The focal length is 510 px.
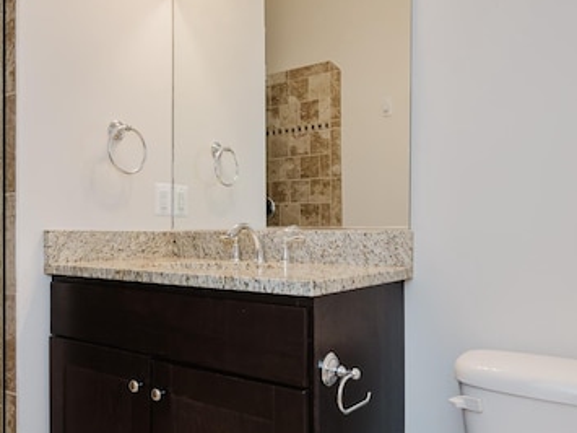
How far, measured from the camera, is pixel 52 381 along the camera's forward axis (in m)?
1.53

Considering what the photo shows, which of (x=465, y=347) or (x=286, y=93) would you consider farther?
(x=286, y=93)

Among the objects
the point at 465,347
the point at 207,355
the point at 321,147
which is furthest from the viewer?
the point at 321,147

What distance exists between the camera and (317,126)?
5.61ft

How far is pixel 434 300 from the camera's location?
1.47 m

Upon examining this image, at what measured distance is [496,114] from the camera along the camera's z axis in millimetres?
1402

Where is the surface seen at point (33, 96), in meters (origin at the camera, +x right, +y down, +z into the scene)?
(-0.79, -0.37, 1.50)

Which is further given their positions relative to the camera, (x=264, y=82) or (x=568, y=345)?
(x=264, y=82)

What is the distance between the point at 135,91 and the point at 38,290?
0.80 meters

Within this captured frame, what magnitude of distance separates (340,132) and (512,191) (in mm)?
526

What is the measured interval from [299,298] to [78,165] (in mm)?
967

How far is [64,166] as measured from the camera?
1.58 m

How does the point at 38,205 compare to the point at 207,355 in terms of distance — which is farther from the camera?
the point at 38,205

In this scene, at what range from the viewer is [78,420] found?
1453 mm

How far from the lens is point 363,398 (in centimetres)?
126

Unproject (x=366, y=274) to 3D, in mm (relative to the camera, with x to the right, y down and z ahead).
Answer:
(184, 141, 1288)

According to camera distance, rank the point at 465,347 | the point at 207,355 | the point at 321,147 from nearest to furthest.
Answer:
the point at 207,355 → the point at 465,347 → the point at 321,147

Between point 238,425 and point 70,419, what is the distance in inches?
25.6

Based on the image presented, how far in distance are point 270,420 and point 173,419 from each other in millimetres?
298

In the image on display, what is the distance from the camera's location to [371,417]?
1.30 m

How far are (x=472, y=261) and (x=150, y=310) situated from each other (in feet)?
2.80

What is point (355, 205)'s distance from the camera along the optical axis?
5.31 feet

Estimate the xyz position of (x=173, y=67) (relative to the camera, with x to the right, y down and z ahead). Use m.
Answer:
(-0.47, -0.59, 2.02)
